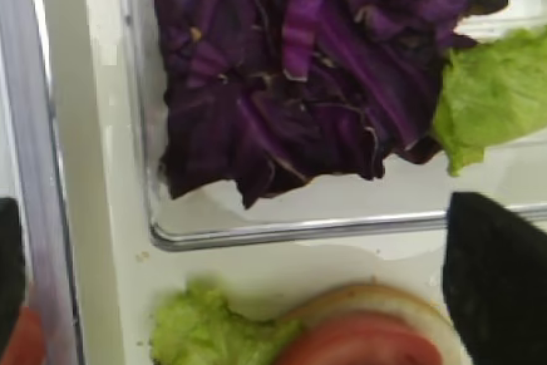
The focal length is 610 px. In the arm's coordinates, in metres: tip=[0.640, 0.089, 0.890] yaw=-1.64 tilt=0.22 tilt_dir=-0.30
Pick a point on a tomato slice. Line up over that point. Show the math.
Tomato slice: pixel (361, 348)
Spot straight below the gripper: (220, 147)
Error right in the image ≈ 0.044 m
Error up in the image ≈ -0.063 m
Image right, in the arm's axes = (cos(yaw), sin(yaw)) = (cos(-1.64), sin(-1.64)) = (-0.069, -0.998)
Image up, in the arm's axes = (-sin(yaw), cos(yaw)) = (0.998, -0.069)
Move = error right × image right + error up × image up = 0.044 × (-0.069, -0.998) + (-0.063) × (0.998, -0.069) = (-0.066, -0.040) m
New position = tip + move = (0.640, 0.089) + (-0.066, -0.040) = (0.574, 0.049) m
Length of the move = √((-0.066)² + (-0.040)²) = 0.077 m
Lined up already (within 0.02 m)? 0.077 ≥ 0.02, so no
